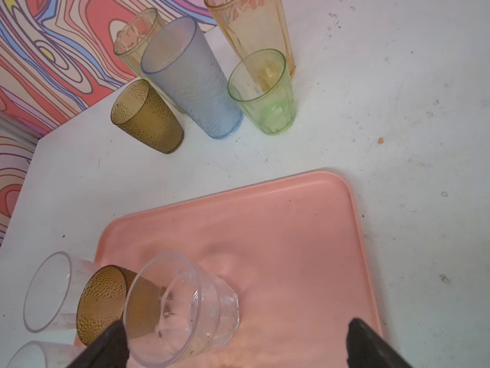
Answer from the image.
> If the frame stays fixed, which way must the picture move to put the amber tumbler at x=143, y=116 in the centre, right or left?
right
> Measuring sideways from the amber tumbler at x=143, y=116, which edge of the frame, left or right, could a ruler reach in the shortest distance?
left
